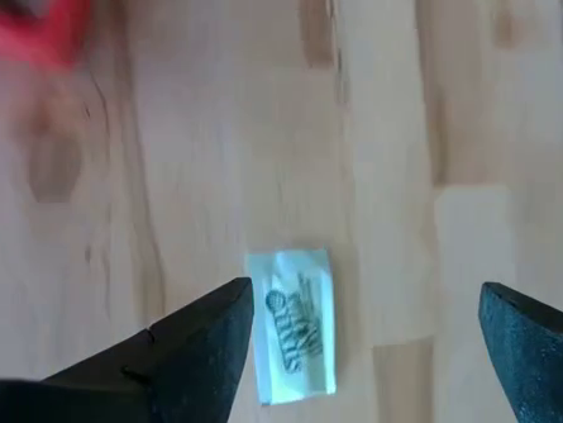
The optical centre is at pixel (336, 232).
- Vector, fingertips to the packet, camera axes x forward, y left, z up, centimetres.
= (6.6, 2.9, -0.1)
